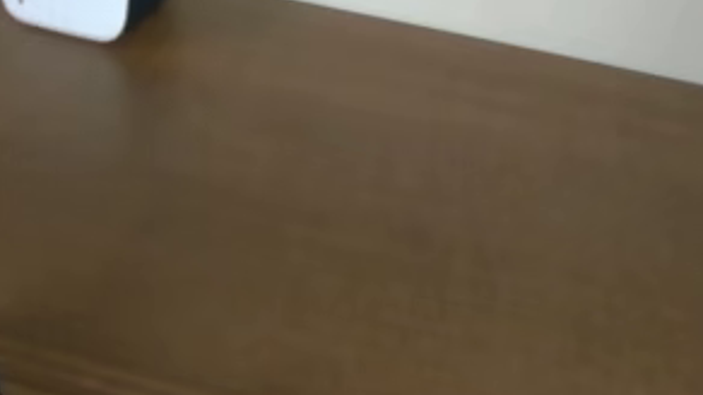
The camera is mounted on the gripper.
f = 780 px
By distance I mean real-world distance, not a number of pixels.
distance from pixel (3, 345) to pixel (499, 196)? Roughly 25.7cm in a straight line.
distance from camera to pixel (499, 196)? Depth: 43.8cm.
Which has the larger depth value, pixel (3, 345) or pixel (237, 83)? The farther one is pixel (237, 83).
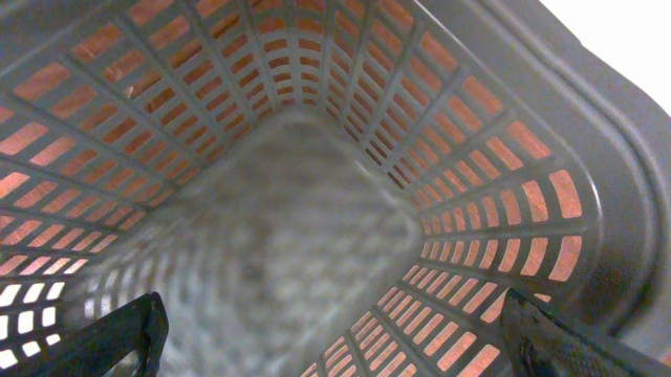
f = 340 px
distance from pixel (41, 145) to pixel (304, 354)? Roughly 28.9cm in a straight line.
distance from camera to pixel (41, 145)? Depth: 20.8cm.
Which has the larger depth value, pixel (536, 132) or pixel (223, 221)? The farther one is pixel (223, 221).
